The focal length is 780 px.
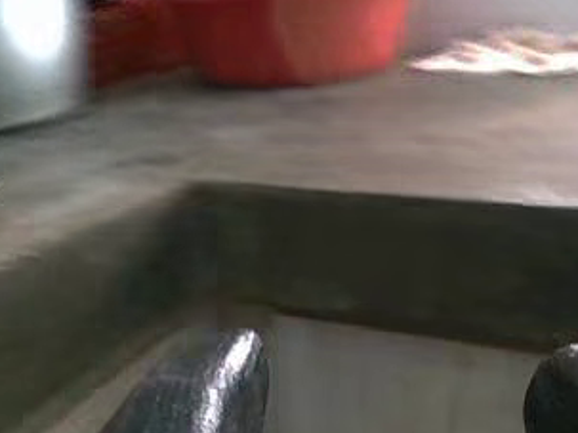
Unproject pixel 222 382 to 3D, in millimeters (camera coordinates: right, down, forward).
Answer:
(-7, 17, 78)

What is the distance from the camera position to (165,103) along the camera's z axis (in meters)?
0.72

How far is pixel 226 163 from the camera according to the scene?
1.545 feet

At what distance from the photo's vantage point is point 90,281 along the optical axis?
38.2 centimetres

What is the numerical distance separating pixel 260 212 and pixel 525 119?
0.23m

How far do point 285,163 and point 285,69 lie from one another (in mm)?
298

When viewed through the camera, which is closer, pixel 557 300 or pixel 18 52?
pixel 557 300

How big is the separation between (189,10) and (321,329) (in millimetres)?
407

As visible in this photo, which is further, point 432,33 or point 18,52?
point 432,33

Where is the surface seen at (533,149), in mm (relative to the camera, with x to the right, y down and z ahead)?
(145, -39, 454)

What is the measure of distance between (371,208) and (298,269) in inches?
2.31

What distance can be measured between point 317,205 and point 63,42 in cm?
33.3

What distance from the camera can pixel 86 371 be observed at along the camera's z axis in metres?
0.38

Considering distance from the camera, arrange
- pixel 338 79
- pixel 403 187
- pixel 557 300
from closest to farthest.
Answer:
pixel 557 300
pixel 403 187
pixel 338 79

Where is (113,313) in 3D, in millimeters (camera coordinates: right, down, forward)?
(-89, 50, 398)

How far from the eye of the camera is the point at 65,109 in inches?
26.02

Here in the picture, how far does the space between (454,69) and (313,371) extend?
16.65 inches

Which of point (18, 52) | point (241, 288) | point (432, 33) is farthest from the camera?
point (432, 33)

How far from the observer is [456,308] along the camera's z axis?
0.38 metres

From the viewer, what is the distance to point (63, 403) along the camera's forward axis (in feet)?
1.22

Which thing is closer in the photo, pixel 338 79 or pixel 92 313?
pixel 92 313

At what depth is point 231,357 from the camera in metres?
0.08

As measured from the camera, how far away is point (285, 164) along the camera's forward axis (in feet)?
1.51
